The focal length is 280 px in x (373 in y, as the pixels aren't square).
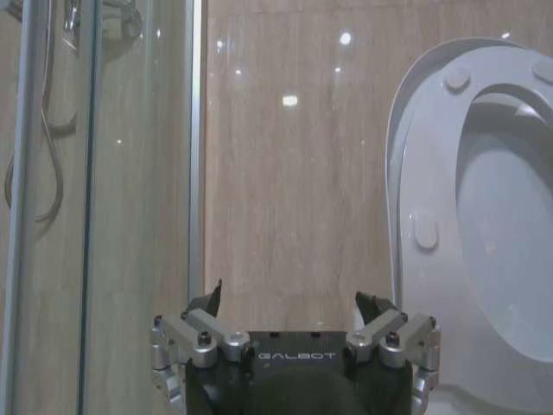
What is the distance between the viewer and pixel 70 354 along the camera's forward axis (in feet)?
1.305

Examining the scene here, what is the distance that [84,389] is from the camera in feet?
1.367

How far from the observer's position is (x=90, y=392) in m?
0.431

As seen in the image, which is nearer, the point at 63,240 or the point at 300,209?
the point at 63,240

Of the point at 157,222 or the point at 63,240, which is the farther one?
the point at 157,222

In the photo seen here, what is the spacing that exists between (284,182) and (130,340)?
448 millimetres

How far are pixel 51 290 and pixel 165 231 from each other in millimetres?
268

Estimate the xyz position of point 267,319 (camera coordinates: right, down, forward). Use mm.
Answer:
(-30, 208, 742)

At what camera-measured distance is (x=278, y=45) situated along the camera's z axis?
797 mm

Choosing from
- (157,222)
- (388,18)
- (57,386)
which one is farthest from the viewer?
(388,18)

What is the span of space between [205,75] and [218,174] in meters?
0.209

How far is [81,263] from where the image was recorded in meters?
0.411

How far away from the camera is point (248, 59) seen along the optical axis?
80.0 centimetres

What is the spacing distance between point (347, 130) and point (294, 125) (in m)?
0.146

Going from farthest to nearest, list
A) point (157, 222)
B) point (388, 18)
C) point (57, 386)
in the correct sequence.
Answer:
point (388, 18) > point (157, 222) > point (57, 386)

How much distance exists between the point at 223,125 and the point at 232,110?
0.042 meters

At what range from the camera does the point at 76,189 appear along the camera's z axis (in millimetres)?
404

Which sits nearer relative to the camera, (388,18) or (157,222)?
(157,222)

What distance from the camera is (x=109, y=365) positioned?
18.52 inches

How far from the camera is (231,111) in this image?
79.1cm

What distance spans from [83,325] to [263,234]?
0.429 m

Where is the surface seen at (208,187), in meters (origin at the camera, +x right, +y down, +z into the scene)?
(-0.193, -0.056, 0.778)

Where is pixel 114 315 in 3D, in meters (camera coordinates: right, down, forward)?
(-0.279, 0.128, 0.478)
